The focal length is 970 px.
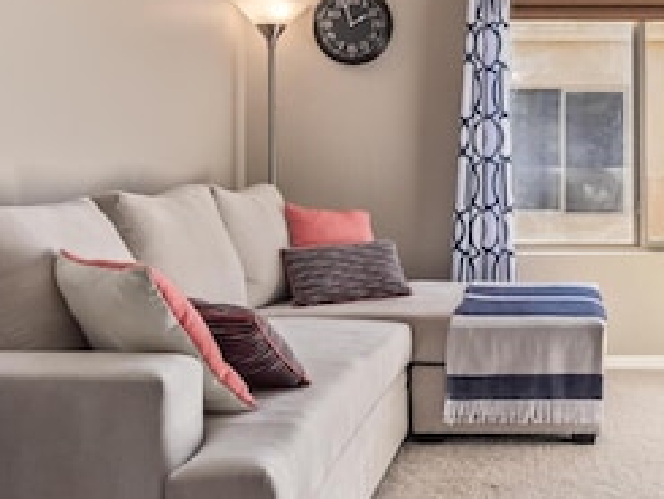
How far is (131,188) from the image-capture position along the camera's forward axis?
3.96 meters

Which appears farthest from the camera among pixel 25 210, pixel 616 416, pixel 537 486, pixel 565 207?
pixel 565 207

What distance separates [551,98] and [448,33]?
65 cm

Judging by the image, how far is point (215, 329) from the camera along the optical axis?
2623 millimetres

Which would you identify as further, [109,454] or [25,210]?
[25,210]

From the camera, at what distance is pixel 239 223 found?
4136mm

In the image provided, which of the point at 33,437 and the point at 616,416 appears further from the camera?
the point at 616,416

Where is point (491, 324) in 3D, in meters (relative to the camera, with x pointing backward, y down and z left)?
(-3.63, 0.28, -0.60)

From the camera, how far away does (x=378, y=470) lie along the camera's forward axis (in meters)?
3.19

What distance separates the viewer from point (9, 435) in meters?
2.15

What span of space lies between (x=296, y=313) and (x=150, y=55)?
1.20 metres

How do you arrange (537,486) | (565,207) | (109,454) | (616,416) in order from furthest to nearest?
(565,207), (616,416), (537,486), (109,454)

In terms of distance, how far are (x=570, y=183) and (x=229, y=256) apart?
2068mm

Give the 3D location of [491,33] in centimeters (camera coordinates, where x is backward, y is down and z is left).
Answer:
(-477, -109, -80)

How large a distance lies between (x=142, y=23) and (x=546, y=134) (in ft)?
7.09

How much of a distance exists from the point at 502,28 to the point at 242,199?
159cm

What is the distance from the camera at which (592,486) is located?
3.18 meters

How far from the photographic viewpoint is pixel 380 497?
3204 millimetres

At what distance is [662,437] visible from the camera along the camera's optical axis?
3.66 metres

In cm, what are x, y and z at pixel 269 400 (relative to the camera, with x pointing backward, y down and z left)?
(-258, 37, 14)

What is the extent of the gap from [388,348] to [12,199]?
124 centimetres

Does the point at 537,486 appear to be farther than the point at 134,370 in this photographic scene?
Yes

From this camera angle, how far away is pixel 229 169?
511cm
